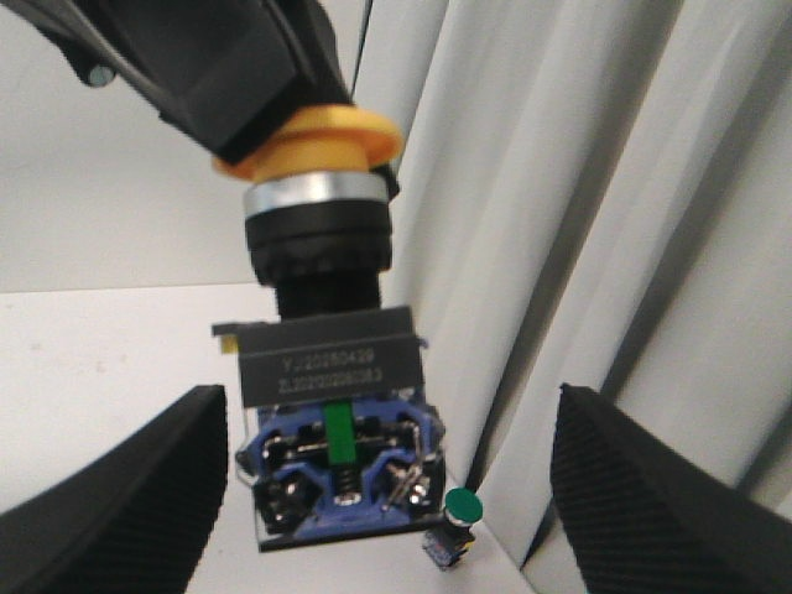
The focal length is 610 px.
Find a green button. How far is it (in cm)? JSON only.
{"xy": [463, 504], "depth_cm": 59.4}
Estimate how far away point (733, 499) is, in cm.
7.7
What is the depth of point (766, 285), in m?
0.398
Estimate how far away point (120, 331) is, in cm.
78.0
